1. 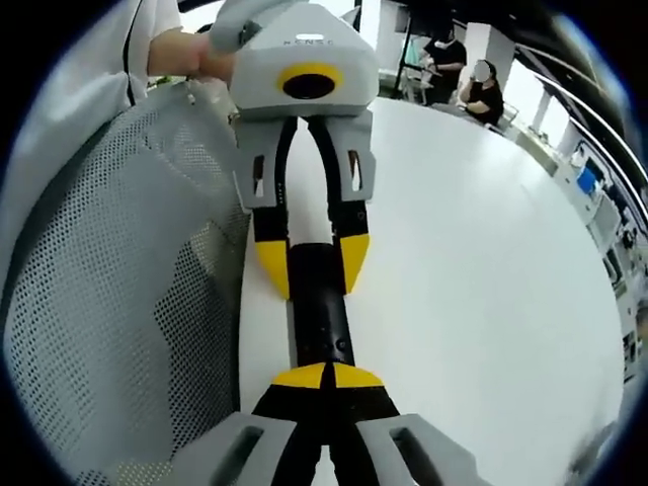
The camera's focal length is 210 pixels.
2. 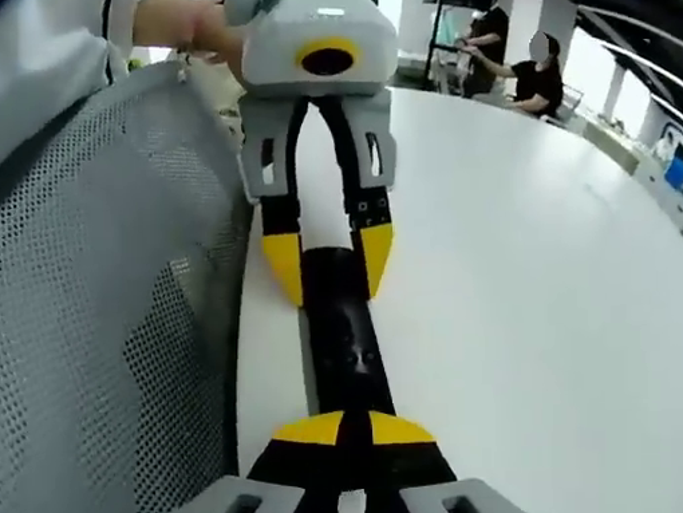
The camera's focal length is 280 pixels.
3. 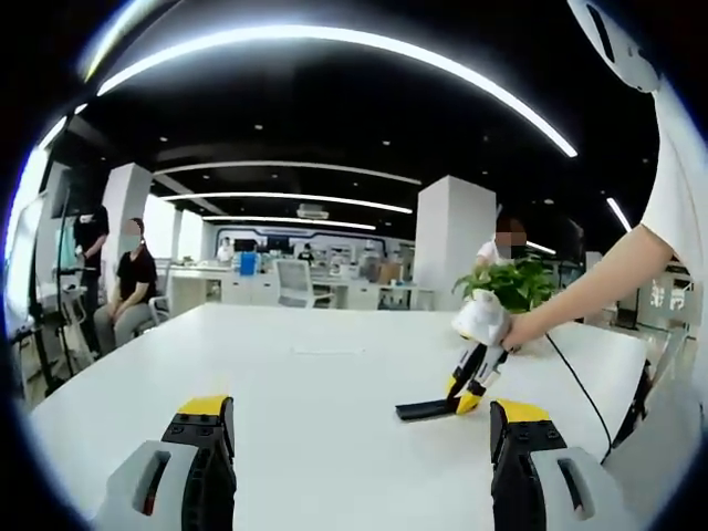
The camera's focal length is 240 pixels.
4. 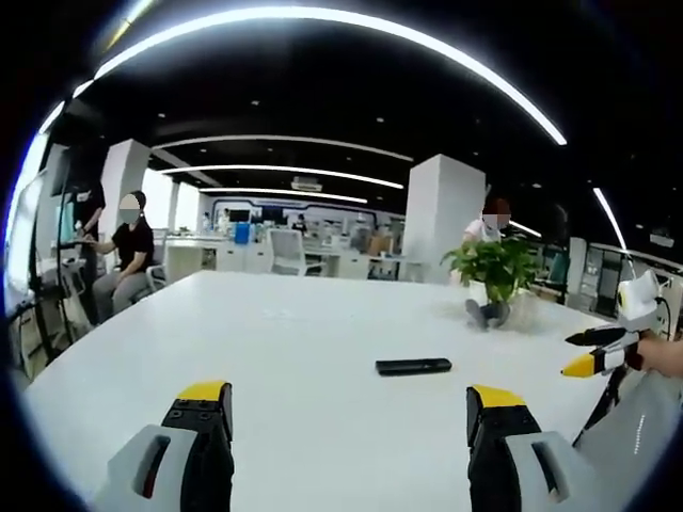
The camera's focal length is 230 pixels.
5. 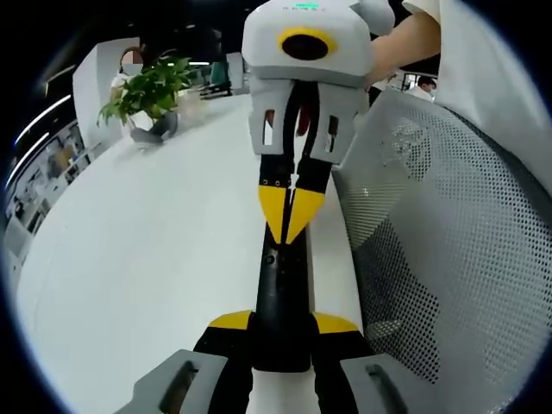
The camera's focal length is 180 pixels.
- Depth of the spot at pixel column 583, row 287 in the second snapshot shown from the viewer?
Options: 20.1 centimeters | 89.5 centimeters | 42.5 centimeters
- 20.1 centimeters
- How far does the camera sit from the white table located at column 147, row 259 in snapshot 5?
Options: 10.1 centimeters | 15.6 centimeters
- 15.6 centimeters
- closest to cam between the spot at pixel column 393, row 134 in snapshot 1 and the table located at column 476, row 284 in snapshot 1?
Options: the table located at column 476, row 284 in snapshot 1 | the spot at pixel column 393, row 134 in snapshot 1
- the table located at column 476, row 284 in snapshot 1
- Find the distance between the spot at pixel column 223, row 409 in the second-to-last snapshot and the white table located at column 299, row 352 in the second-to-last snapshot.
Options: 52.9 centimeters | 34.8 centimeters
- 34.8 centimeters
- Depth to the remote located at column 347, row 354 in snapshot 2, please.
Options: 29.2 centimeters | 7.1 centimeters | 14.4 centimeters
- 14.4 centimeters
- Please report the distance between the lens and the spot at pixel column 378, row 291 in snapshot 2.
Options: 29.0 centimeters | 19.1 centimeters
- 19.1 centimeters
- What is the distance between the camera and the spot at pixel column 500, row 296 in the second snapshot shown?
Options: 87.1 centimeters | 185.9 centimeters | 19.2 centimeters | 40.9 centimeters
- 19.2 centimeters
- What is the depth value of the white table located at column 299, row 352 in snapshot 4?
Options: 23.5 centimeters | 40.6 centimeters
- 40.6 centimeters
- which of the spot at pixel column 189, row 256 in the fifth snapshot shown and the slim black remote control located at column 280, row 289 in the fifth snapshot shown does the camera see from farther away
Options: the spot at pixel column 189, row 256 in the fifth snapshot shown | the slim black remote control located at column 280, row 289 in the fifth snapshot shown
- the spot at pixel column 189, row 256 in the fifth snapshot shown
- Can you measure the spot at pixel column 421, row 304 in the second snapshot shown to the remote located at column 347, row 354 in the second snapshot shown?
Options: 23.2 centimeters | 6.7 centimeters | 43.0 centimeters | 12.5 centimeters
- 6.7 centimeters
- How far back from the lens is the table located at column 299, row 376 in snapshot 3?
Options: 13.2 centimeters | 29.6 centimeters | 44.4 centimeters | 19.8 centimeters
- 44.4 centimeters
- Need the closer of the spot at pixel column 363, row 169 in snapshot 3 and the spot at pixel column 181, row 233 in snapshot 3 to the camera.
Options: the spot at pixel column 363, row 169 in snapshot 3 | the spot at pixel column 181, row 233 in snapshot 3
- the spot at pixel column 363, row 169 in snapshot 3
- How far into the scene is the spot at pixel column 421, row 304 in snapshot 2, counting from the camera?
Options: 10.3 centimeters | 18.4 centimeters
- 18.4 centimeters
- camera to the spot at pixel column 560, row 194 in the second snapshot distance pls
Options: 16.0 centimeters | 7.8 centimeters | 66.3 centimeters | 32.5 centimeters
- 32.5 centimeters
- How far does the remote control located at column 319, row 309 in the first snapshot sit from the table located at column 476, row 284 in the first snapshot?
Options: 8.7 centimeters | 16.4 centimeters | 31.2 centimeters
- 16.4 centimeters
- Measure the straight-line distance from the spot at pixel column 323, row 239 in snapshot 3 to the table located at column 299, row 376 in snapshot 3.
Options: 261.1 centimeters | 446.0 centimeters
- 446.0 centimeters
